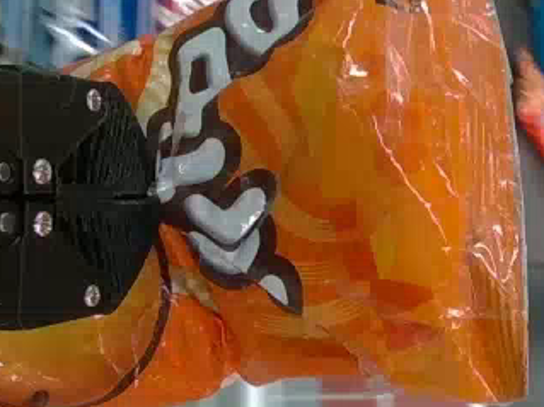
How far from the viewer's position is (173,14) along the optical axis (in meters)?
0.44

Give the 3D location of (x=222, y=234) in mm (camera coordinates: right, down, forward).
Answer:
(-12, 8, 172)

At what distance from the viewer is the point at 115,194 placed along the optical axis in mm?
161

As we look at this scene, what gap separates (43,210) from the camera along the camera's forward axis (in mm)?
141

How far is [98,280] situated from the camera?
0.504 ft

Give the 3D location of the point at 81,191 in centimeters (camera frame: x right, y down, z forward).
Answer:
(-4.0, -0.3, 15.1)

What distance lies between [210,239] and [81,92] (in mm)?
47

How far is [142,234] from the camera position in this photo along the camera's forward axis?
0.17 m

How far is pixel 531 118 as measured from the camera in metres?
1.21

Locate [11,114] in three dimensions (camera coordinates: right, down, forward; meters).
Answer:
(-0.048, -0.017, 0.135)

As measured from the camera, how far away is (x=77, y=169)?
15.5 cm

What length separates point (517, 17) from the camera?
1.31 metres

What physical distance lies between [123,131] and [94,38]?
0.917 feet

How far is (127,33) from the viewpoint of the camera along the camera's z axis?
1.403 ft
